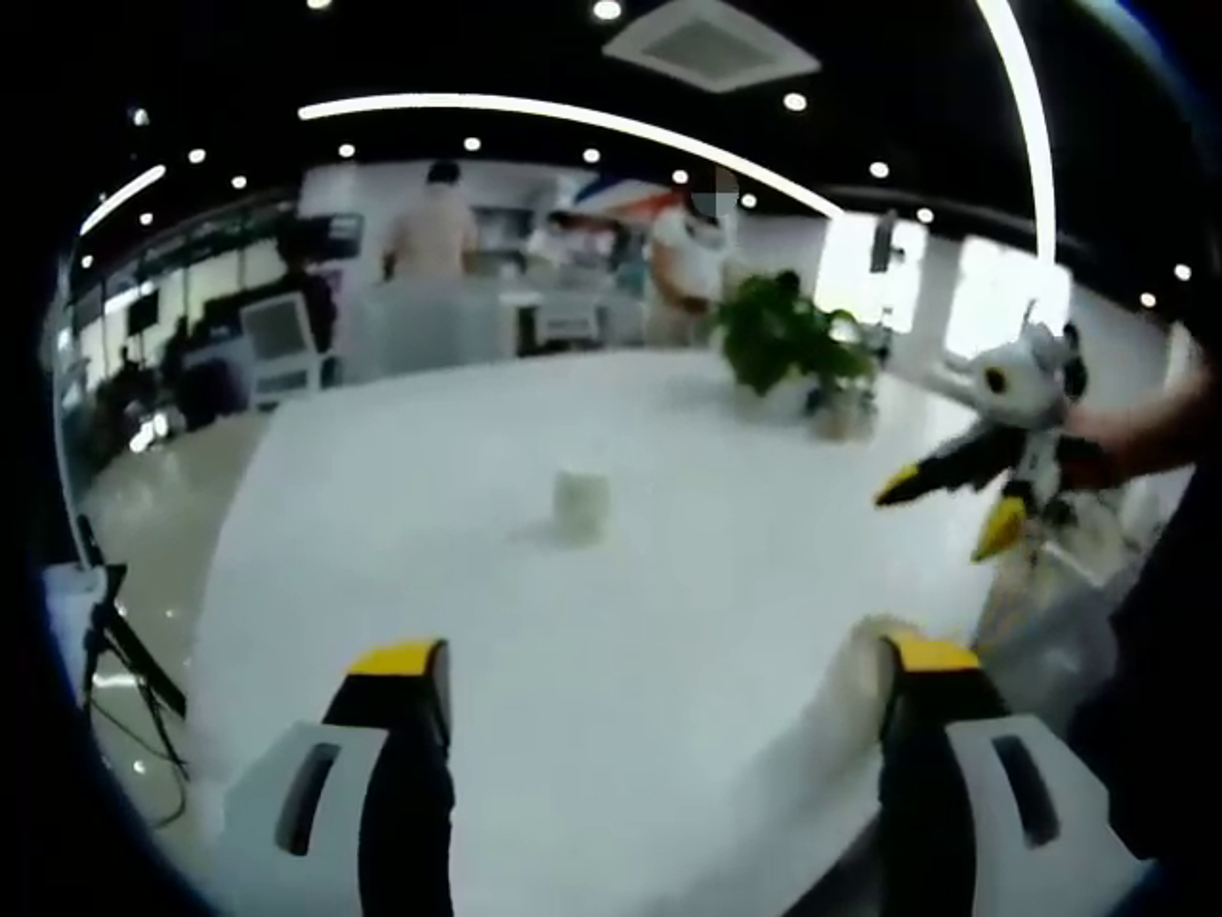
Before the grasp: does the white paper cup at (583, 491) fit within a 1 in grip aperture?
no

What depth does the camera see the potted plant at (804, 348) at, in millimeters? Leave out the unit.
754

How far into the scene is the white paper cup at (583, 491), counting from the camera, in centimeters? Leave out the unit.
40.6

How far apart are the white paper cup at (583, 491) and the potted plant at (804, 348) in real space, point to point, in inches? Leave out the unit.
22.8

